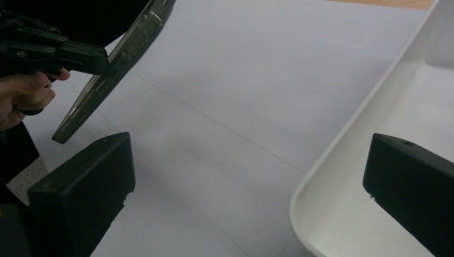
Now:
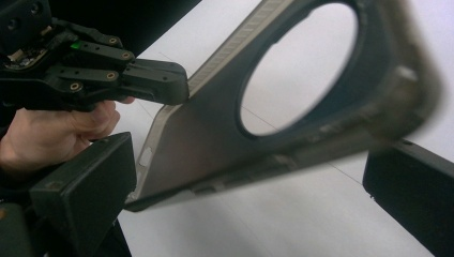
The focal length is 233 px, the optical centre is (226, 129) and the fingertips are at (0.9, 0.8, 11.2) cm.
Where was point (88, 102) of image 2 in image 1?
[30, 66]
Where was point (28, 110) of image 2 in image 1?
out of view
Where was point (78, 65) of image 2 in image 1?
[23, 42]
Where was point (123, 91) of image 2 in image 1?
[59, 61]
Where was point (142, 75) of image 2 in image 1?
[74, 50]
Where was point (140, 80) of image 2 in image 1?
[72, 54]
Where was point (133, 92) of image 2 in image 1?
[67, 62]
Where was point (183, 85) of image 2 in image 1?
[104, 59]
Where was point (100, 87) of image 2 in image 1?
[40, 57]
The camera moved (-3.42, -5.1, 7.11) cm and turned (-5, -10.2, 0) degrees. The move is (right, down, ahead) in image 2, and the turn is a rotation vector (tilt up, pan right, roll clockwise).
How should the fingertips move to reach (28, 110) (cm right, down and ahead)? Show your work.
In image 1: out of view, so can't triangulate
Estimated depth ~ 17.4 cm
Right of the camera = (x - centre x) * depth / focal length = (28 - 226) * 17.4 / 233 = -14.8 cm
Down from the camera = (y - centre y) * depth / focal length = (110 - 129) * 17.4 / 233 = -1.4 cm
Offset = (right, down, depth) - fingertips = (-14.8, -1.4, 17.4) - (0.9, 0.8, 11.2) = (-15.7, -2.2, 6.2) cm
Would closing now pinch that exact spot? no
